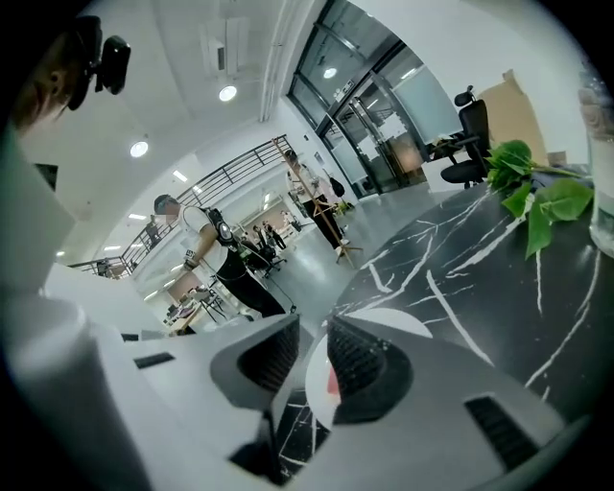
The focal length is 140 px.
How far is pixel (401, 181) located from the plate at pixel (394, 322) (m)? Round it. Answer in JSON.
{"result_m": 4.0}
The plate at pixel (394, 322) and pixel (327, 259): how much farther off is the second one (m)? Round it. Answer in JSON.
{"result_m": 2.2}
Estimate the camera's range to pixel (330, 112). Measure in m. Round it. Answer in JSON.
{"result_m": 3.1}
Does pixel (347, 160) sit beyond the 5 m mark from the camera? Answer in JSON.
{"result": false}
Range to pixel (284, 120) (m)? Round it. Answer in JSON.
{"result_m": 4.3}
